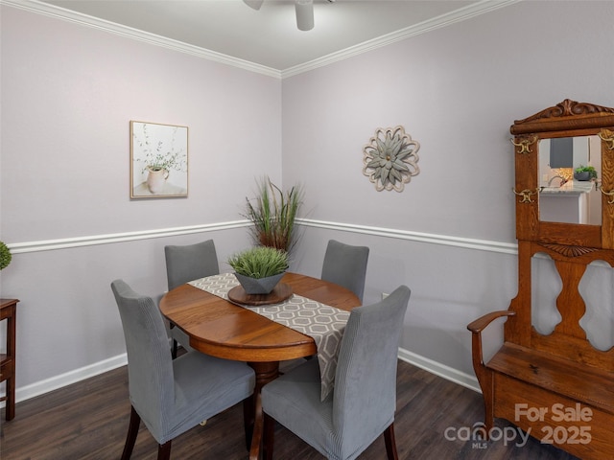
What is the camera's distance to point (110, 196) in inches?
106

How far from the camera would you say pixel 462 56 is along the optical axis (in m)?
2.40

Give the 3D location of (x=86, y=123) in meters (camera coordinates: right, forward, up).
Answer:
(-1.57, 2.54, 0.76)

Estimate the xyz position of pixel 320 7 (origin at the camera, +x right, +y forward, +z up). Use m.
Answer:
(0.09, 2.33, 1.46)

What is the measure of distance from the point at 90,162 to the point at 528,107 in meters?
2.94

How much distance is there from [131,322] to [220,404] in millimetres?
579

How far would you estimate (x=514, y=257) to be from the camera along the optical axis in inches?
87.9

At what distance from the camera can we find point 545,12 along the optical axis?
80.4 inches

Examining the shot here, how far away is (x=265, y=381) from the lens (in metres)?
1.85

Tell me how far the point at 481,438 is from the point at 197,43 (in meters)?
3.45

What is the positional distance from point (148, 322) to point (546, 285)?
2.18m

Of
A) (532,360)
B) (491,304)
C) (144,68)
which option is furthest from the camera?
(144,68)

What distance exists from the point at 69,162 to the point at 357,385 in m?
2.41

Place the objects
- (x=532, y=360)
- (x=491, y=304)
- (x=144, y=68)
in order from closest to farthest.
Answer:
(x=532, y=360) < (x=491, y=304) < (x=144, y=68)

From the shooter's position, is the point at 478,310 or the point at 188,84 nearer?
the point at 478,310

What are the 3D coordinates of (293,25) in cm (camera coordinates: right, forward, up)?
(-10, 261, 150)

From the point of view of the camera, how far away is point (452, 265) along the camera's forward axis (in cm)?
254

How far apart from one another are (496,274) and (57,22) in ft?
11.0

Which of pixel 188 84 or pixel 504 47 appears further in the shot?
pixel 188 84

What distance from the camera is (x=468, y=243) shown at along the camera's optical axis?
244cm

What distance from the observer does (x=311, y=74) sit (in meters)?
3.47

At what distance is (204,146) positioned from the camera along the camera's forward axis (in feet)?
10.6

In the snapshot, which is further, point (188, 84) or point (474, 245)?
point (188, 84)
